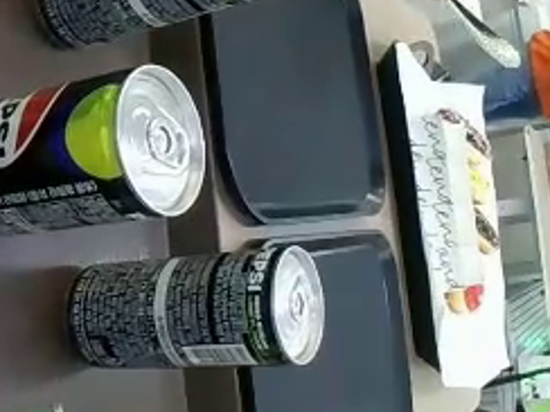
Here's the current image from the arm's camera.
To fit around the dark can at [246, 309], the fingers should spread 5 centimeters.
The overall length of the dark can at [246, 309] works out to 12 centimeters.
